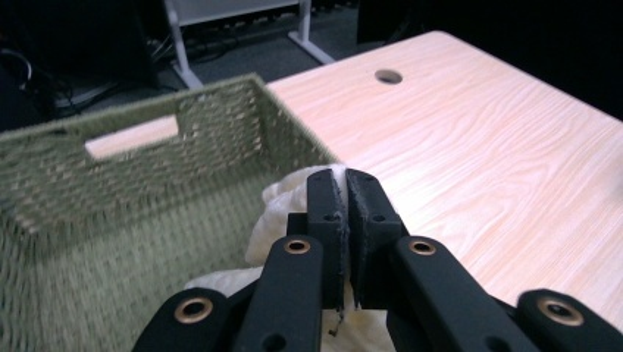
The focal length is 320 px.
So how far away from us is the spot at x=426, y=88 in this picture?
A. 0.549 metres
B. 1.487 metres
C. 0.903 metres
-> A. 0.549 metres
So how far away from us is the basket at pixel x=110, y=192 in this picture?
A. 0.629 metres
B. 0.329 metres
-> B. 0.329 metres
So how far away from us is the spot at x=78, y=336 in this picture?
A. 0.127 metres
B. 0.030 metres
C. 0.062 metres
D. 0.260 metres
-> D. 0.260 metres
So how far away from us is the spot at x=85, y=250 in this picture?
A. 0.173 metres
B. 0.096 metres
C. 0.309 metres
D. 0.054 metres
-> C. 0.309 metres
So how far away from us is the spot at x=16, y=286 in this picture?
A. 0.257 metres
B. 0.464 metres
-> A. 0.257 metres
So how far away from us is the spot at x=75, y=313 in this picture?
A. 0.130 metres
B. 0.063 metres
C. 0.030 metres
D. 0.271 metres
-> D. 0.271 metres
